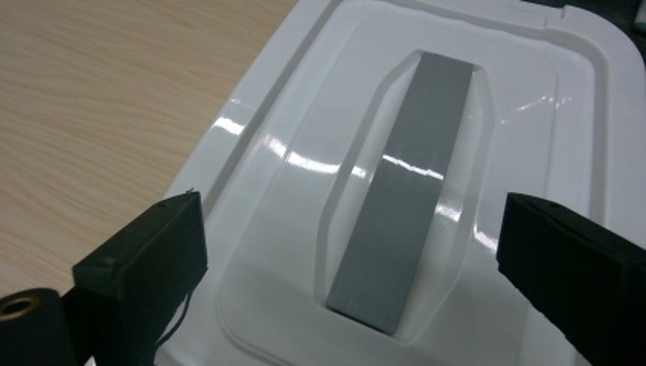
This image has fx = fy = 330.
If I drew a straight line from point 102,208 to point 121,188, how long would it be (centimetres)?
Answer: They're about 2.1 cm apart.
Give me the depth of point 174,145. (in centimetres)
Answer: Approximately 29.6 cm.
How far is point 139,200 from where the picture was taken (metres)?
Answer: Maybe 0.273 m.
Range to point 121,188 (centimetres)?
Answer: Maybe 27.8 cm.
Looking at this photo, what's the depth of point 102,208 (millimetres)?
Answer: 271 mm, roughly.
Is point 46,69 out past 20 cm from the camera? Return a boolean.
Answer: True
